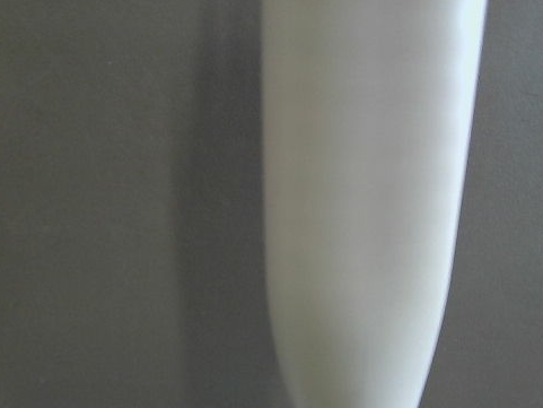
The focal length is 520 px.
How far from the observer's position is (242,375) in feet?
0.781

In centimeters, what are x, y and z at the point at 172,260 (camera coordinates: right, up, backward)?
(-4.3, -2.4, -22.6)

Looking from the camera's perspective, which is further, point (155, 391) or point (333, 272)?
point (155, 391)

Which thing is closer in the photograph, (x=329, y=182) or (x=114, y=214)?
(x=329, y=182)

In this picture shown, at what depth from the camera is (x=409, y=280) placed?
136 millimetres

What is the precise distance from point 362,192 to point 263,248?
99 mm

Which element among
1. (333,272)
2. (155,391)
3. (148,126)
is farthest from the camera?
(155,391)

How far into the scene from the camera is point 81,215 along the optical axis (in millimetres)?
221

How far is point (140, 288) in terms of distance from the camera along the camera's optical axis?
228 mm

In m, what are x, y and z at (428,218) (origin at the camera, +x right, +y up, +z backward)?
(0.043, -0.004, -0.142)

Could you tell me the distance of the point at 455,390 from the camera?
0.245 m

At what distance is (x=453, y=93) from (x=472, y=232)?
0.102m

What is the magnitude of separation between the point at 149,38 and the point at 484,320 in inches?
7.55

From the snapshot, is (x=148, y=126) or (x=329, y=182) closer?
(x=329, y=182)

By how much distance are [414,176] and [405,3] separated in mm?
44

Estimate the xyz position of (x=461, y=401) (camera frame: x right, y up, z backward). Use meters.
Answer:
(0.092, -0.096, -0.246)

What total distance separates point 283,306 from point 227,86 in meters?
0.106

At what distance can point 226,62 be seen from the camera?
212 millimetres

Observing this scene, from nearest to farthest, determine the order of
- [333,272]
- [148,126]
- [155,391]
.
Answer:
[333,272] < [148,126] < [155,391]

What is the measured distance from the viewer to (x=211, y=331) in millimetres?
233

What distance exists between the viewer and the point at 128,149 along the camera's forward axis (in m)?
0.217

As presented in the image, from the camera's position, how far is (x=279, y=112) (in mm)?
146

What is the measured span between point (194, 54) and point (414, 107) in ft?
0.346
